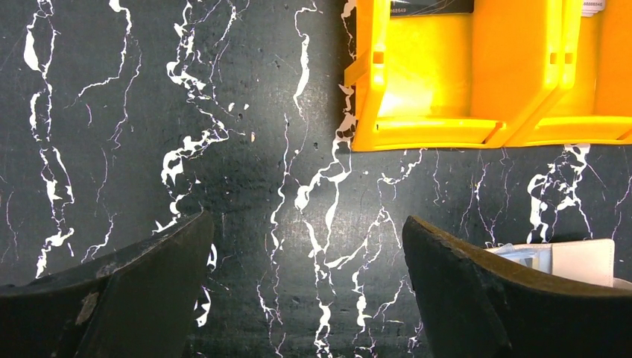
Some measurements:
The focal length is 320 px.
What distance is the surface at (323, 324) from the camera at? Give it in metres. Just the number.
0.286
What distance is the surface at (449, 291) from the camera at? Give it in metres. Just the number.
0.100
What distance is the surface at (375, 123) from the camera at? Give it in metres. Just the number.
0.215
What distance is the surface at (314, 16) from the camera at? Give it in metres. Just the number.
0.252
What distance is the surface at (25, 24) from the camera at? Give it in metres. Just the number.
0.228
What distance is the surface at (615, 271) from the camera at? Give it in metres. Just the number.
0.317
